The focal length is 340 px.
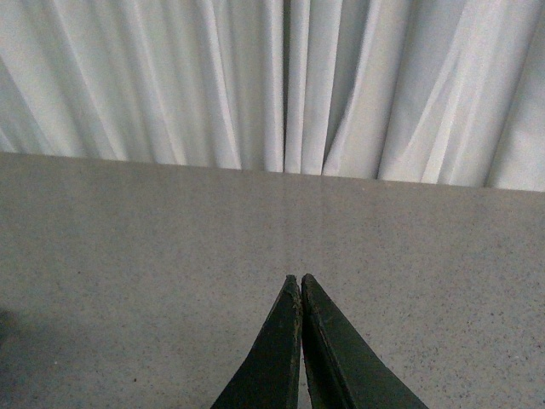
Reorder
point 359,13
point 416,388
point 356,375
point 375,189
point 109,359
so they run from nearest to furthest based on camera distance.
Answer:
1. point 356,375
2. point 416,388
3. point 109,359
4. point 359,13
5. point 375,189

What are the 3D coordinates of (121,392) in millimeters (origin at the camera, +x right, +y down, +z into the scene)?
(-136, 165, 302)

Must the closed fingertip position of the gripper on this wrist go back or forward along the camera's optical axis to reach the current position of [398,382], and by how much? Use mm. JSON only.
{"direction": "back", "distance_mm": 39}

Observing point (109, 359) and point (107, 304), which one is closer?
point (109, 359)

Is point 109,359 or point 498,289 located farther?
point 498,289

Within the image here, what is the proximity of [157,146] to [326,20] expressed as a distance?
1.345 feet

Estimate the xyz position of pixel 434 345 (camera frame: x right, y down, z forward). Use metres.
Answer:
(0.159, 0.134, 0.330)

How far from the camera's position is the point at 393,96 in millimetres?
541

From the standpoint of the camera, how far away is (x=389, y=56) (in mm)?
509

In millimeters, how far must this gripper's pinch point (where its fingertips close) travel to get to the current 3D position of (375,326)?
288

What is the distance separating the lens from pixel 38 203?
1.929 feet

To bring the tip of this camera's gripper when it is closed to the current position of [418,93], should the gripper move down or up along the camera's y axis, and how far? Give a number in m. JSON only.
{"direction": "up", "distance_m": 0.194}

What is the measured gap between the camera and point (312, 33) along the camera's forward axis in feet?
1.61

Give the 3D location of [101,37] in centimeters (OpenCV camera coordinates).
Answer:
(-30.9, -31.0, 60.6)

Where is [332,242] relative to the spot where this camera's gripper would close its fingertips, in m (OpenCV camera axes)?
(0.075, 0.025, 0.372)

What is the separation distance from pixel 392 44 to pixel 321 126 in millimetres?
161

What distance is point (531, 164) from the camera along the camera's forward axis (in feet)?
1.75

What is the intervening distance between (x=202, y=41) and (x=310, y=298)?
1.839 feet

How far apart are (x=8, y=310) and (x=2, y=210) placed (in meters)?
0.27

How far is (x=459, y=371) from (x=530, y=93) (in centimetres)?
41.5

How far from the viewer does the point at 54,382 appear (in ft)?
1.02

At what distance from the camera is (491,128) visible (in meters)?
0.54

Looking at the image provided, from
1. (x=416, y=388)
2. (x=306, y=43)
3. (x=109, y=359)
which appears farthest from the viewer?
(x=306, y=43)

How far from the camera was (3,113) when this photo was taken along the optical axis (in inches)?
28.72

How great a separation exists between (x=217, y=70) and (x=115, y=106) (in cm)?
25.8

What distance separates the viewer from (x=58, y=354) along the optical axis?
0.34m

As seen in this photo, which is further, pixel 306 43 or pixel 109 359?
pixel 306 43
